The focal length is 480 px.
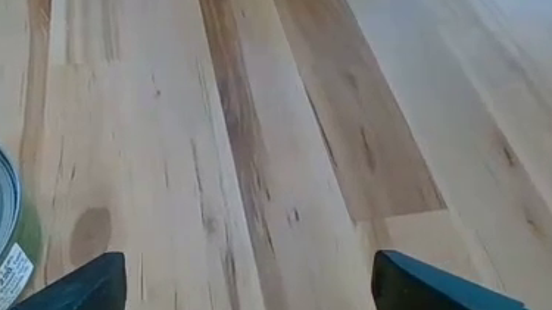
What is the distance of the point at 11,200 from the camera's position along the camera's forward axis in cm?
16.2

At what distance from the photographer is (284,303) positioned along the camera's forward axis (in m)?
0.182

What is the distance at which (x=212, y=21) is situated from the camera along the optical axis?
0.915 feet

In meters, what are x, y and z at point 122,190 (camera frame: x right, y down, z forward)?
(-0.068, 0.016, 0.204)

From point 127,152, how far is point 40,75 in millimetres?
72

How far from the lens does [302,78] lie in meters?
0.257

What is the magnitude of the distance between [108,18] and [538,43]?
0.244 metres

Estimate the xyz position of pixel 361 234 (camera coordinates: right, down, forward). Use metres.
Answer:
(0.035, 0.033, 0.204)

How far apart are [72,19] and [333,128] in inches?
6.39

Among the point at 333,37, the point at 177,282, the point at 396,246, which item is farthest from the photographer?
the point at 333,37

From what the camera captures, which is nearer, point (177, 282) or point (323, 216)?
point (177, 282)

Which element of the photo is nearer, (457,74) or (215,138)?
(215,138)

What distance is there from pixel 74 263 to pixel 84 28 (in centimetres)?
14.7

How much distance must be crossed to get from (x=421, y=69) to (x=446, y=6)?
0.200ft

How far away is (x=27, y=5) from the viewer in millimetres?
274

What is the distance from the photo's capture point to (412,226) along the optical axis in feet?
0.687

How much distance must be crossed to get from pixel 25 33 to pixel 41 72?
36mm

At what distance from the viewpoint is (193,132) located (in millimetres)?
228

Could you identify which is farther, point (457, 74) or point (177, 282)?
point (457, 74)

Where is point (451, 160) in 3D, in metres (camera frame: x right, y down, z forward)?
(0.080, 0.003, 0.233)

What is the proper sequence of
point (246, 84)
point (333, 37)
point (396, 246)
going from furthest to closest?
point (333, 37) → point (246, 84) → point (396, 246)

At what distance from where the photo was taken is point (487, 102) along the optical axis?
0.259 meters

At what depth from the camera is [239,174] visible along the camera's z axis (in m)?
0.216
